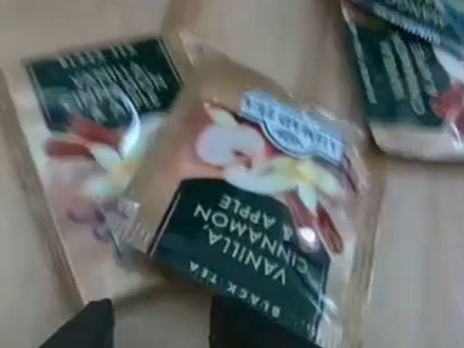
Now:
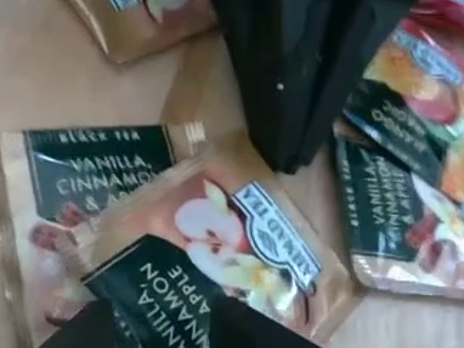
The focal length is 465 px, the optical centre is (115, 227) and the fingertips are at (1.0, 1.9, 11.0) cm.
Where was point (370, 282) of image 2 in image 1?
[393, 150]
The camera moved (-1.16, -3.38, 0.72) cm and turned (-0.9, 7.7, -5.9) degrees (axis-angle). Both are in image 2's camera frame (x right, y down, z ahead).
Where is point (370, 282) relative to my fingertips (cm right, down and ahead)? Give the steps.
Same point in image 1: (393, 150)
Lens distortion: small
Without the rotation = (393, 150) rotated by (0.9, -7.7, 5.9) degrees = (321, 172)
Disparity in y = 172 - 282 = -110 px
Pixels from centre = 172 - 227 = -55 px
Depth = (focal length * move down - pixels from centre * move ahead) / disparity = (465 * (-3.38) - (-55) * 0.72) / (-110) = (-1571.7 - (-39.6)) / (-110) = -1532.1 / (-110) = 13.9 cm
Right of the camera = (x - centre x) * depth / focal length = (370 - 115) * 13.9 / 465 = 7.6 cm
Down from the camera = (y - centre y) * depth / focal length = (282 - 227) * 13.9 / 465 = 1.6 cm
Offset = (right, down, depth) - fingertips = (7.6, 1.6, 13.9) - (1.0, 1.9, 11.0) = (6.6, -0.3, 2.9) cm
Between the fingers? no
